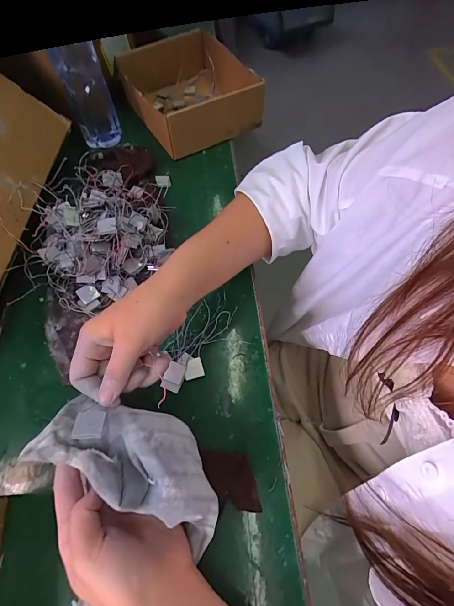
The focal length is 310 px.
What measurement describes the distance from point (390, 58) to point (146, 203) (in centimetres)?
29.9

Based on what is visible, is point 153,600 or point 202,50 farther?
point 202,50

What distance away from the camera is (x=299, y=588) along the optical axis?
0.247 metres

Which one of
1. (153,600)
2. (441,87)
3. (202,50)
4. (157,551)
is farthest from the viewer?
(202,50)

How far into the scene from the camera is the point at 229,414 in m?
0.310

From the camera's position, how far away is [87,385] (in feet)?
0.804

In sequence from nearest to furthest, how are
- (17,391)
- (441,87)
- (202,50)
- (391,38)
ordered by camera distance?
1. (391,38)
2. (17,391)
3. (441,87)
4. (202,50)

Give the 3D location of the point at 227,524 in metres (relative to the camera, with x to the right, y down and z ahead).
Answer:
(0.001, 0.188, 0.266)

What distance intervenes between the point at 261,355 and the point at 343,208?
16.9 centimetres

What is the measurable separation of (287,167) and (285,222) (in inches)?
2.19

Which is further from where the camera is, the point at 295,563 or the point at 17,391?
the point at 17,391

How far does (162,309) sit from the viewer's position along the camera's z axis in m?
0.245

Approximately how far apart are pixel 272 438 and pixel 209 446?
0.198 ft

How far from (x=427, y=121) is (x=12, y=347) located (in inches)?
17.38

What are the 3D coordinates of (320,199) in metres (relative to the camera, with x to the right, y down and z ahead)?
(0.093, -0.103, 0.310)

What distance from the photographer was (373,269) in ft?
0.930

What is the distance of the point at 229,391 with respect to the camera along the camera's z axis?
32.0 cm

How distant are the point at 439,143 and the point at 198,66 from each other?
531 millimetres

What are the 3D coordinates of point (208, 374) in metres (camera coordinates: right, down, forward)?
(-0.019, 0.075, 0.327)

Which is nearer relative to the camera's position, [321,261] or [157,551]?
[157,551]

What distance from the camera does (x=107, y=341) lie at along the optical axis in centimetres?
24.2

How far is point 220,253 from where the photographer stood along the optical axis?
0.966 ft

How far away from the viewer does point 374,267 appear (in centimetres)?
28.0
